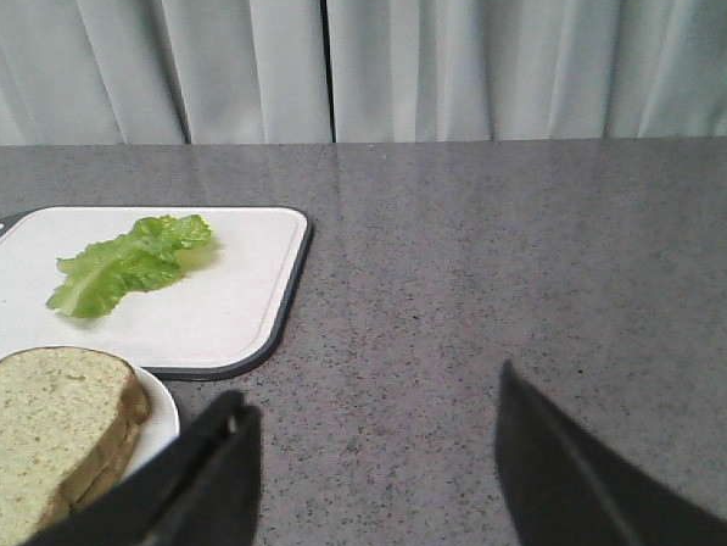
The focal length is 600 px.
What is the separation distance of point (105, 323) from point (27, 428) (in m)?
0.14

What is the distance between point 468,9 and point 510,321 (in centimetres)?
38.4

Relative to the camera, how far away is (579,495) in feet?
0.25

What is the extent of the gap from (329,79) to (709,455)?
22.36 inches

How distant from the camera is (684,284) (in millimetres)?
494

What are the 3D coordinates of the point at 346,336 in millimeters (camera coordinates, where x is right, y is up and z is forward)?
(-13, -49, 460)

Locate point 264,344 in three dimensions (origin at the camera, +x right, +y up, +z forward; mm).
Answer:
(-73, -53, 445)

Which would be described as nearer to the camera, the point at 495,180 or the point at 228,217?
the point at 228,217

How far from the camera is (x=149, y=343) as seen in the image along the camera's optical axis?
17.95 inches

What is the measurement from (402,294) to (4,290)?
343 millimetres

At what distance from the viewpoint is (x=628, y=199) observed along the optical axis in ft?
2.02

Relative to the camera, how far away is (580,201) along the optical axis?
61.6 cm

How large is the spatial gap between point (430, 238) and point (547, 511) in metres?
0.49

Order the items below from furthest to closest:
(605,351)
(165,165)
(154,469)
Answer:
(165,165)
(605,351)
(154,469)

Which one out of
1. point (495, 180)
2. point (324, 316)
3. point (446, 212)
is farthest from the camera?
point (495, 180)

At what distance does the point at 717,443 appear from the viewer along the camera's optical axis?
365 millimetres

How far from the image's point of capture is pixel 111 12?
2.288 ft

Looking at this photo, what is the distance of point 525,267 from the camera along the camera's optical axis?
20.65 inches

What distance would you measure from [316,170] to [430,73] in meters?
0.18

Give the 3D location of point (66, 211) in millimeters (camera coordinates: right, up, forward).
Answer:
(-314, 65, 637)

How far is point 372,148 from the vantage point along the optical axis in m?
0.76

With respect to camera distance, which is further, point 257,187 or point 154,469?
point 257,187
